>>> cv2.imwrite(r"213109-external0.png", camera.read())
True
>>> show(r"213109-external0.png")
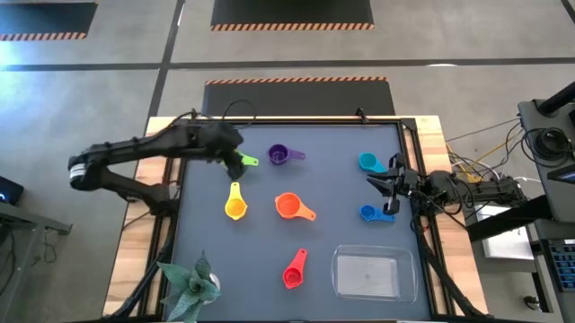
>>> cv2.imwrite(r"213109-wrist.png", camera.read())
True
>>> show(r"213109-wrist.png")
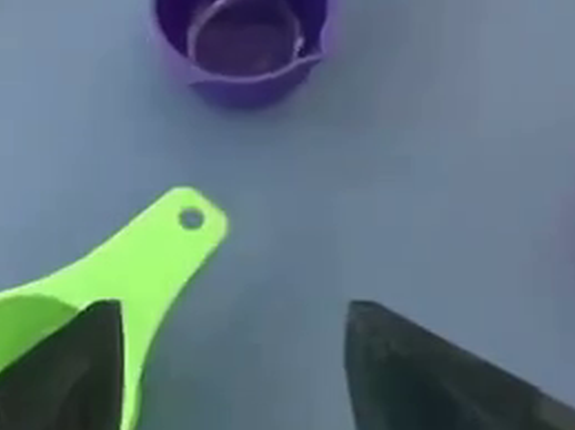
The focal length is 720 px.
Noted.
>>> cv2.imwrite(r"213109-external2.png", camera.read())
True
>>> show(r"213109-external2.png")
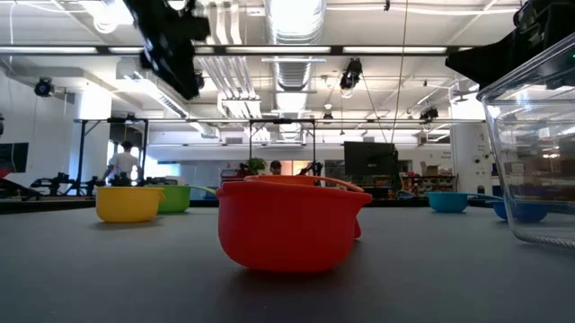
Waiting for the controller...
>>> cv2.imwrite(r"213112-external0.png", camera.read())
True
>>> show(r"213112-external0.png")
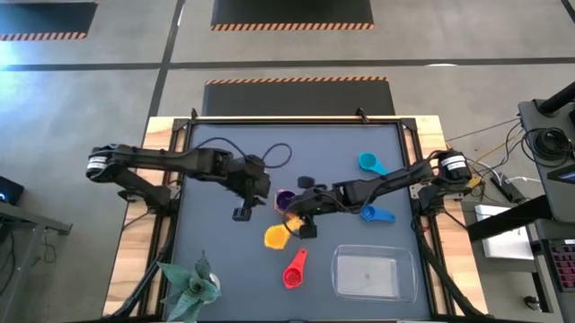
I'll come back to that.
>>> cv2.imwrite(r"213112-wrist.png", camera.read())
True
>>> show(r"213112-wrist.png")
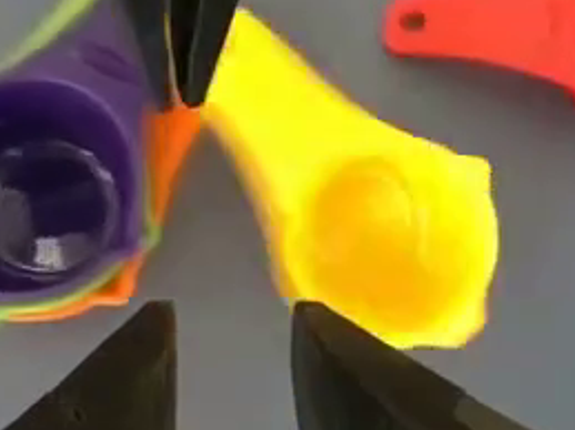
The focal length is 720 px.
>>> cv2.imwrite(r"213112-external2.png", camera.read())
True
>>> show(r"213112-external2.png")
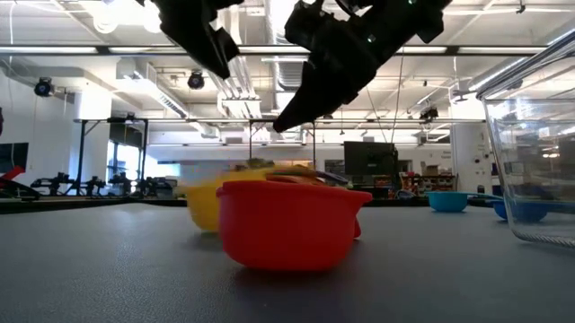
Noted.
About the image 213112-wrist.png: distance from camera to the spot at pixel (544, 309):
12.1 in
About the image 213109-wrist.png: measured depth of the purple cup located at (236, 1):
13.3 in
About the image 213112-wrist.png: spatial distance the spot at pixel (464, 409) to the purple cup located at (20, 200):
7.9 in
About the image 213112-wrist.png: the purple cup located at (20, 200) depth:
9.5 in
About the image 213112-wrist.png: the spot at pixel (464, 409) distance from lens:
2.9 in
